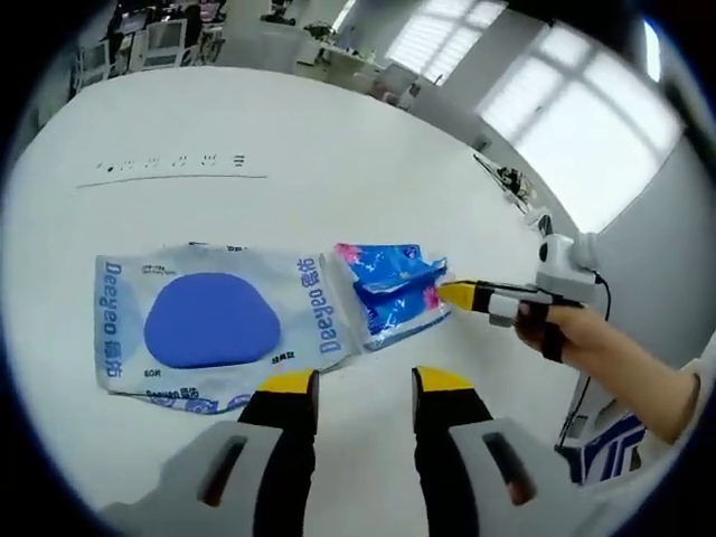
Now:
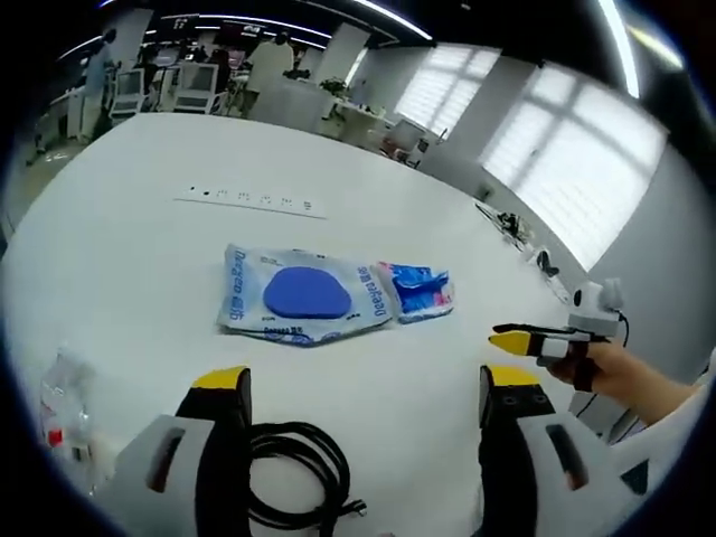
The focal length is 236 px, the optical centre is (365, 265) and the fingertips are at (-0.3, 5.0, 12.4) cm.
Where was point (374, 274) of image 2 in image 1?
[324, 272]
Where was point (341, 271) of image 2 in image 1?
[266, 272]
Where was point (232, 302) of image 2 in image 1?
[105, 351]
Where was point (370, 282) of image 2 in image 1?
[317, 288]
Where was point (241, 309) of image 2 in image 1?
[119, 359]
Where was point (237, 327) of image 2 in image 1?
[117, 389]
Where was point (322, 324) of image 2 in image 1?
[232, 377]
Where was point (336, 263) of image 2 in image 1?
[257, 258]
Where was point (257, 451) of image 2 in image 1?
out of view
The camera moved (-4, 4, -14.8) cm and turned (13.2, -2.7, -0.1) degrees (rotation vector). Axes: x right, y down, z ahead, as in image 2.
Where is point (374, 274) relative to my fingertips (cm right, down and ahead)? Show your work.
In image 1: (324, 272)
Lens distortion: small
With the camera's turn undone = (324, 272) rotated by (-13.2, 2.7, 0.1) degrees = (334, 327)
Parallax in y = 327 - 274 = 53 px
Pixels from centre = 327 - 265 = 62 px
Depth = (focal length * move down - pixels from centre * move ahead) / parallax = (236 * 4 - 62 * (-14.8)) / 53 = (944 - (-917.6)) / 53 = 1861.6 / 53 = 35.1 cm
Right of the camera = (x - centre x) * depth / focal length = (374 - 365) * 35.1 / 236 = 1.3 cm
Down from the camera = (y - centre y) * depth / focal length = (274 - 265) * 35.1 / 236 = 1.3 cm
From the fingertips = (right, down, depth) - fingertips = (1.3, 1.3, 35.1) - (-0.3, 5.0, 12.4) = (1.6, -3.7, 22.7) cm
Would closing now pinch that exact spot? no
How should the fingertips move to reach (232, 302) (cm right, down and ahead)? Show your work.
In image 1: (105, 351)
Lens distortion: too large to triangulate
Depth by eye ~ 21.7 cm
Right of the camera ~ -14.0 cm
Down from the camera ~ 3.9 cm
From the fingertips = (right, down, depth) - fingertips = (-14.0, 3.9, 21.7) - (-0.3, 5.0, 12.4) = (-13.7, -1.1, 9.3) cm
Would closing now pinch that exact spot? no
